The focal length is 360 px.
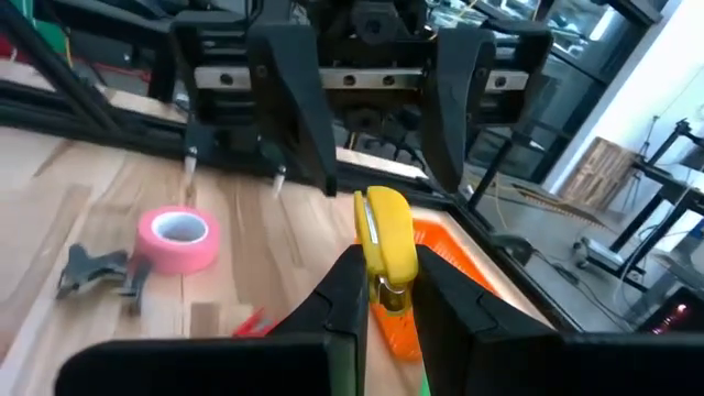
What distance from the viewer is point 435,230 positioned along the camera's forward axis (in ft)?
1.343

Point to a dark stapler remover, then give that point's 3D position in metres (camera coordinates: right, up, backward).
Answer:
[105, 270], at (-0.171, -0.048, -0.236)

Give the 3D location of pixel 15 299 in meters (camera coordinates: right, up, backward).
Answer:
(-0.207, -0.061, -0.212)

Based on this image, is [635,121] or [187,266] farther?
[635,121]

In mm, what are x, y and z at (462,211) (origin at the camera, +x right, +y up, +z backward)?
(176, -23, -611)

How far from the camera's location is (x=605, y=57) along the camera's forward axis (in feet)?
13.580

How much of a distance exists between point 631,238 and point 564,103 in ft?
5.968

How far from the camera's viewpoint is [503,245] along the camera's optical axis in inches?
21.15

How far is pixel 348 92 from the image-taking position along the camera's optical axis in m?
0.189

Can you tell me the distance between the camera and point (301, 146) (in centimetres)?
14.2

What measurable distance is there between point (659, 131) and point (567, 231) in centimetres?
158.3

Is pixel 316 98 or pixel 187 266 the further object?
pixel 187 266

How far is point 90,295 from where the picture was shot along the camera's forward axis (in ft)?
0.765

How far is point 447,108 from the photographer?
0.143 meters

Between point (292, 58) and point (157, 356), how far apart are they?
133 mm

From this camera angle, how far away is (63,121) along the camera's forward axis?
0.368 meters

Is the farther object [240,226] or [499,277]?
[499,277]

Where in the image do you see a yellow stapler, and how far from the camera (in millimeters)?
(386,248), 93 millimeters

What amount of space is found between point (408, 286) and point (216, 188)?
0.358m
